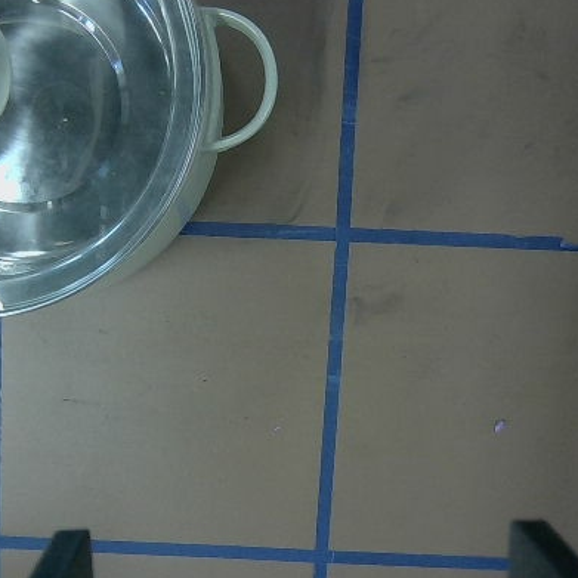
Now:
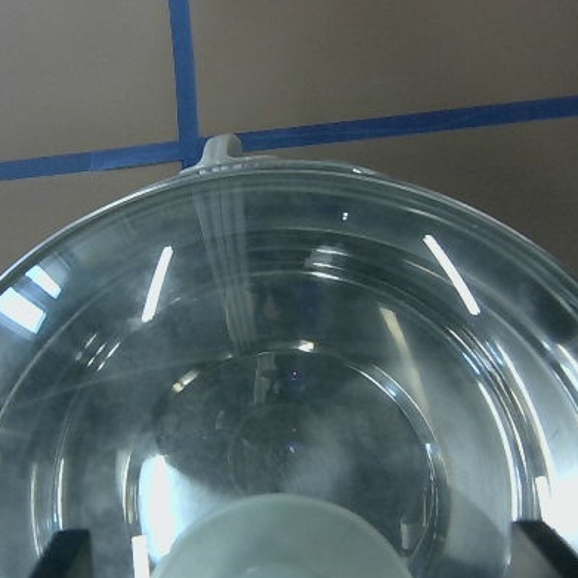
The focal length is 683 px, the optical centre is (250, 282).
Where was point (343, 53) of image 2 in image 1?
out of view
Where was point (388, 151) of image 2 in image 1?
out of view
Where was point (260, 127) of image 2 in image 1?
out of view
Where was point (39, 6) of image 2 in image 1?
out of view
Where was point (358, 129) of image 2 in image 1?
out of view
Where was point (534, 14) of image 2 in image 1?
out of view
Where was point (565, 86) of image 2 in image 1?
out of view
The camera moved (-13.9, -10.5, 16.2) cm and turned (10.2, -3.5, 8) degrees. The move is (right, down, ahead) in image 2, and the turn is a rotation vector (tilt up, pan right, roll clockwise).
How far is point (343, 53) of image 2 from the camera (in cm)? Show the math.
In image 1: out of view, so can't triangulate
Depth by eye ≈ 33.3 cm
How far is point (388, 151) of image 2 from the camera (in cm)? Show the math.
In image 1: out of view, so can't triangulate
Depth by eye ≈ 33.0 cm
